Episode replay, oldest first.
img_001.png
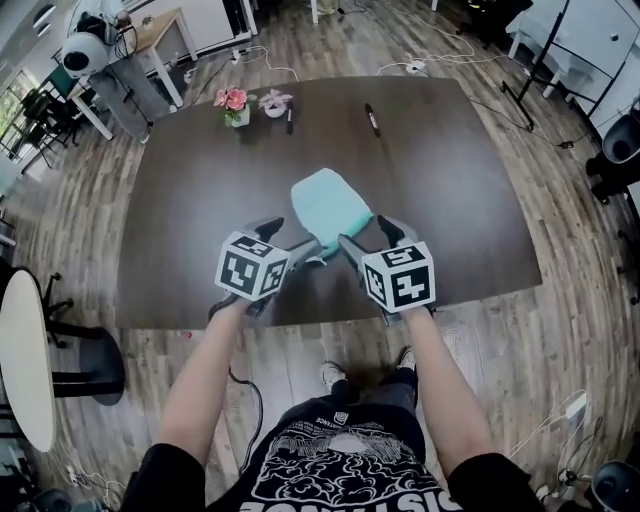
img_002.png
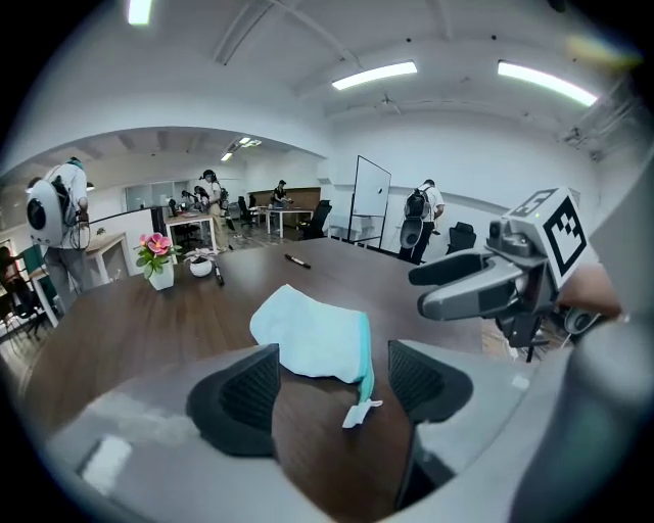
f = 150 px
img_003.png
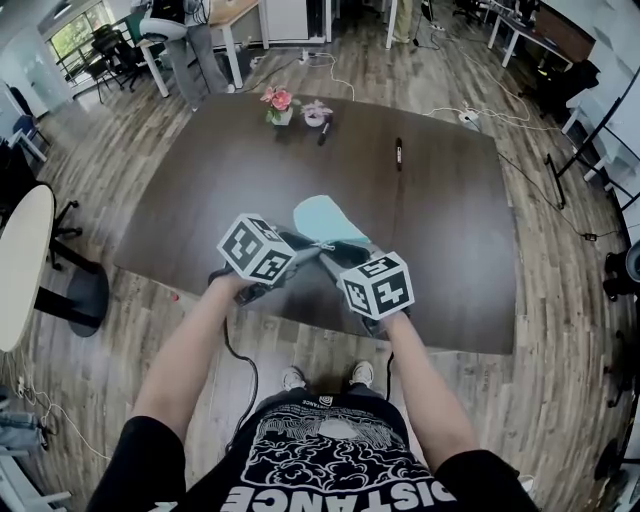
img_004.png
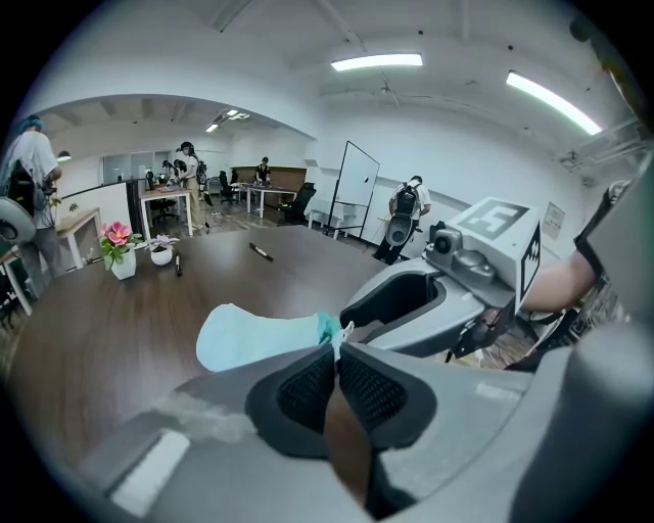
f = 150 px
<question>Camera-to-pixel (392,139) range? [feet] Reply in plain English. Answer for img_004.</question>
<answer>Pixel (392,139) is at a depth of 7 feet.</answer>
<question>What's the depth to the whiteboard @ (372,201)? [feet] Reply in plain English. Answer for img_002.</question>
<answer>From where the picture was taken, the whiteboard @ (372,201) is about 8 feet away.</answer>
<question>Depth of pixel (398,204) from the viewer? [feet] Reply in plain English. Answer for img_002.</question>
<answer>The camera is separated from pixel (398,204) by 8 feet.</answer>
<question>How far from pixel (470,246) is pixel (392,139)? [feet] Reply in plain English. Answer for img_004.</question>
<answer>Straight-line distance, pixel (392,139) to pixel (470,246): 10 feet.</answer>
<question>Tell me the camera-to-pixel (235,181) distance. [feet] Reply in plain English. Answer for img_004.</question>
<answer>Measured from the camera, pixel (235,181) is 13 feet away.</answer>
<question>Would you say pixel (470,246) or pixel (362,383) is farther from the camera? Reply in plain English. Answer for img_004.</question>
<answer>Between pixel (362,383) and pixel (470,246), the one that lies farther from the camera is pixel (470,246).</answer>
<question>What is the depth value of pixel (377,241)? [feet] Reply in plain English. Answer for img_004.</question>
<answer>Pixel (377,241) appears at a camera distance of 9 feet.</answer>
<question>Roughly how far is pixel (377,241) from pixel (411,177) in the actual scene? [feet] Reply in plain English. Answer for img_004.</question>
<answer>Taking depth into account, pixel (377,241) and pixel (411,177) are 4 feet apart.</answer>
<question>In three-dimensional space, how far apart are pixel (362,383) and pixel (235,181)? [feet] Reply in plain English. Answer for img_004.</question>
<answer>Taking depth into account, pixel (362,383) and pixel (235,181) are 19 feet apart.</answer>
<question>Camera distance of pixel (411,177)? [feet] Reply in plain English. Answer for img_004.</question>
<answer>The z-distance from the camera to pixel (411,177) is 7 feet.</answer>
